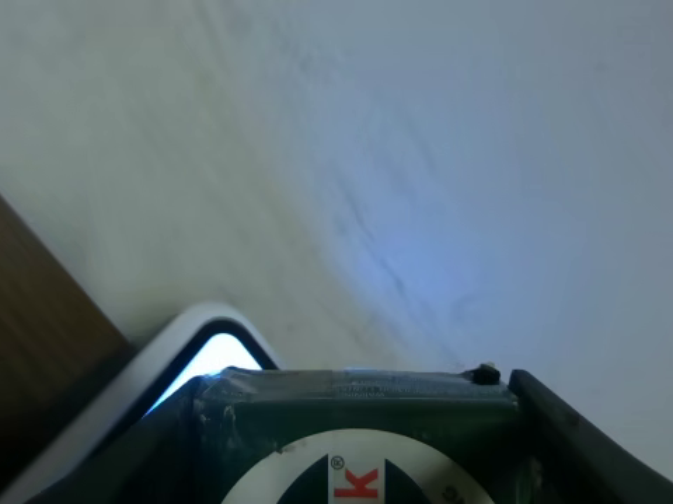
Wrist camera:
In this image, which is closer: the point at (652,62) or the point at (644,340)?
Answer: The point at (652,62).
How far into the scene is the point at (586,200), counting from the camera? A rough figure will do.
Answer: 18 centimeters.
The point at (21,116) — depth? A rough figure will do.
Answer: 19 centimeters.
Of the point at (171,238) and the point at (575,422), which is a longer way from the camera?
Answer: The point at (171,238).
